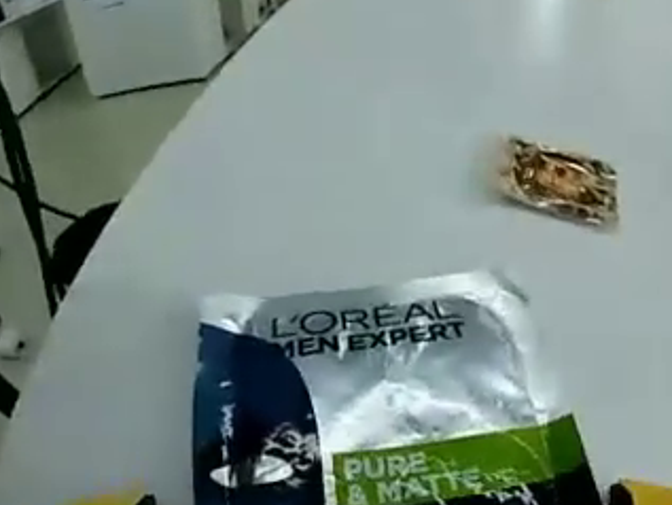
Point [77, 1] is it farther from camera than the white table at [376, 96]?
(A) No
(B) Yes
(B) Yes
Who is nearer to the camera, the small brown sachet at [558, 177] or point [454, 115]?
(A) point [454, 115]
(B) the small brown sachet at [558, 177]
(B) the small brown sachet at [558, 177]
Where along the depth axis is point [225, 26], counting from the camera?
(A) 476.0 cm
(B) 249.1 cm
(B) 249.1 cm
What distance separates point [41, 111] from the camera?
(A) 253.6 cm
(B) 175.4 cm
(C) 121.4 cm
(A) 253.6 cm
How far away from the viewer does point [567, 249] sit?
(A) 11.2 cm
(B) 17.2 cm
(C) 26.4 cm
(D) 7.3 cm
(B) 17.2 cm
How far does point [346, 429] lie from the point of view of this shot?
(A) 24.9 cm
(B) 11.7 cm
(B) 11.7 cm
